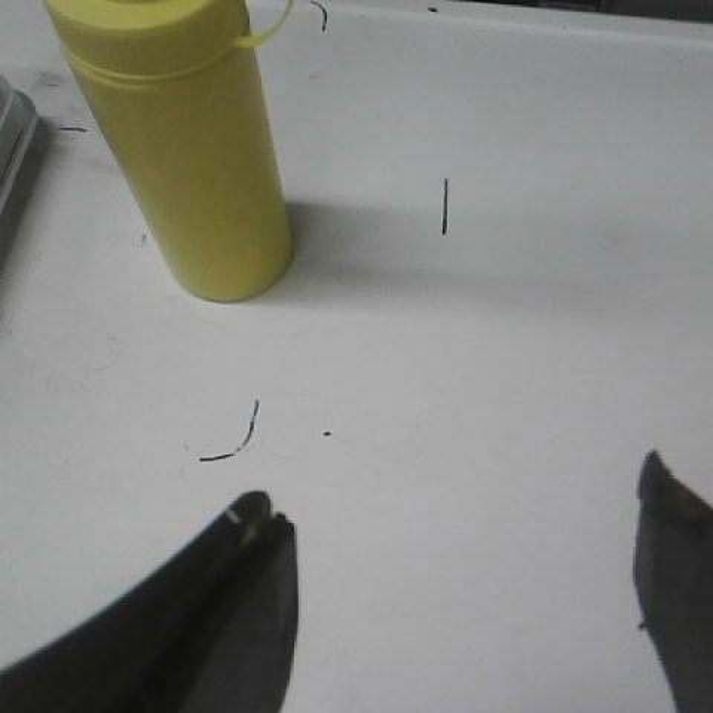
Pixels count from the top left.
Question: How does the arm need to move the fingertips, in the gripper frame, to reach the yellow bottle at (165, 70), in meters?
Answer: left by 0.095m, up by 0.069m and forward by 0.154m

